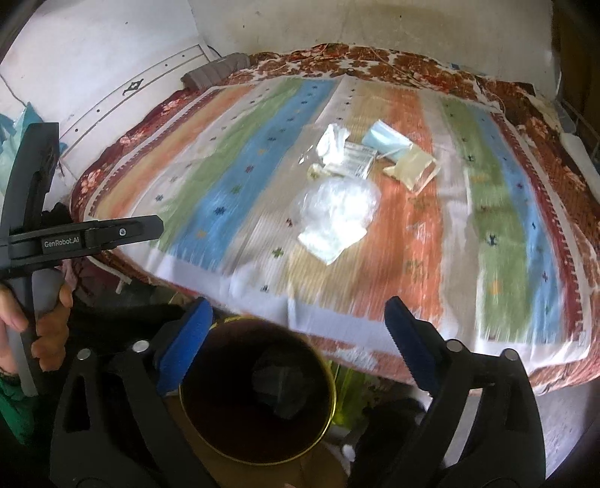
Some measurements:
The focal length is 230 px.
Question: The spot at pixel 453,285 — depth? Tell me briefly.
Answer: The camera is 26.0 centimeters from the spot at pixel 453,285.

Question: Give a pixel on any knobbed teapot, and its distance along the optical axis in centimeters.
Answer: I can't spot any knobbed teapot.

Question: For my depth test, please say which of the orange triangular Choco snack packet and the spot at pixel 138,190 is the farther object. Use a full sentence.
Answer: No orange triangular Choco snack packet in view, so I can't say.

Question: Estimate the distance that separates the spot at pixel 377,328 and the spot at pixel 350,119. Tell me briefly.
Answer: They're about 49.2 centimeters apart.

Question: Locate the yellowish packet with one point.
Answer: 413,166

